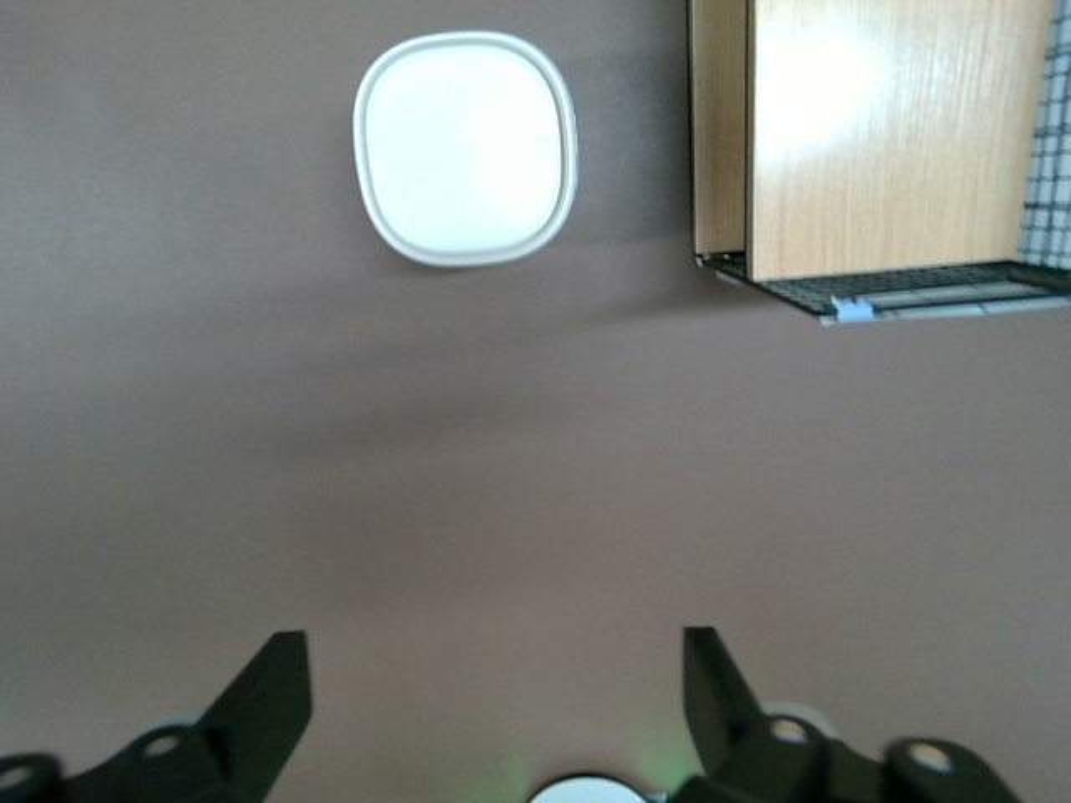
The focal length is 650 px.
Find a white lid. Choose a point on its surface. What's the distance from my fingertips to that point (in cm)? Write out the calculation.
Where the fingertips would meet: at (502, 624), depth ≈ 15.5 cm
White lid: at (462, 116), depth ≈ 37.4 cm
Ahead = object depth - fingertip depth = 37.4 - 15.5 = 21.9 cm
Right of the fingertips ≈ -3.7 cm
Down from the fingertips ≈ -22.0 cm
Distance = √(ahead² + right² + down²) = √(21.9² + (-3.7)² + (-22.0)²) = 31.3 cm
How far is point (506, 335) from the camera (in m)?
0.550
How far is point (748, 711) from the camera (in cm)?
10.4
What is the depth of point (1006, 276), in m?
0.343
